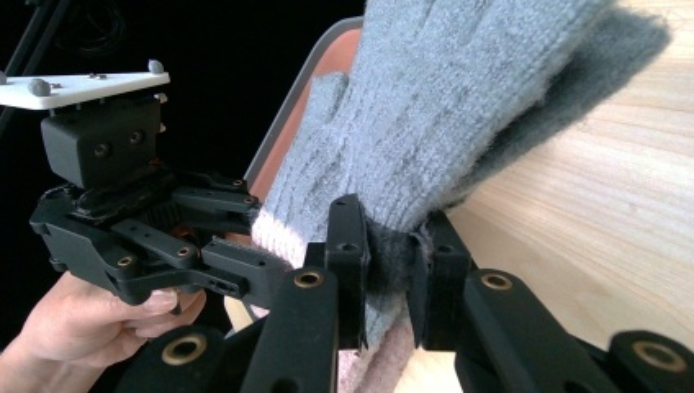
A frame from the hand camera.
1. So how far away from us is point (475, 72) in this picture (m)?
0.082
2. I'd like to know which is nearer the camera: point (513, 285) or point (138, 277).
point (513, 285)
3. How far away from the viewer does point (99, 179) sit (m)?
0.169
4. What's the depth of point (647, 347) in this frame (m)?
0.052
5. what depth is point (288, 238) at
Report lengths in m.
0.142
